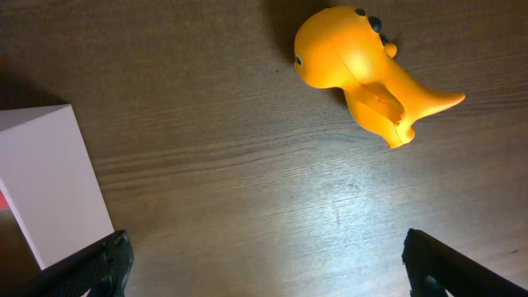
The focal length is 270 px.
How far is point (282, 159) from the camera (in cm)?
29.2
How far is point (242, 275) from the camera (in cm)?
33.8
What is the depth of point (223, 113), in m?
0.264
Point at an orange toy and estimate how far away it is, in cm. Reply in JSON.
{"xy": [345, 54], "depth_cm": 19.9}
